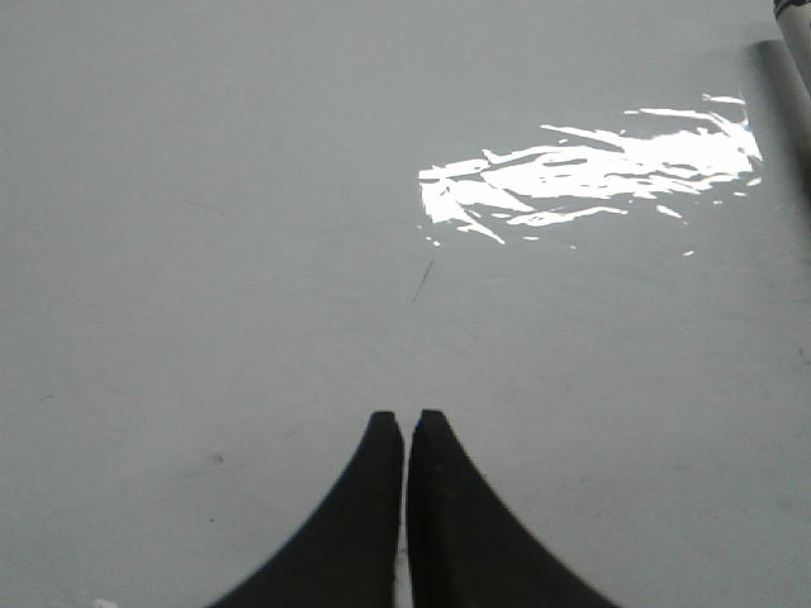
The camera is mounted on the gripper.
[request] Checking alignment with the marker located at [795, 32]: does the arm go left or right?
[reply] Right
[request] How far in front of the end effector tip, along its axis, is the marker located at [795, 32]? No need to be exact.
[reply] 14cm
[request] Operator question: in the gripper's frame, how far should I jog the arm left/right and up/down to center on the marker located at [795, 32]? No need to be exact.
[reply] 14cm right, then 8cm up
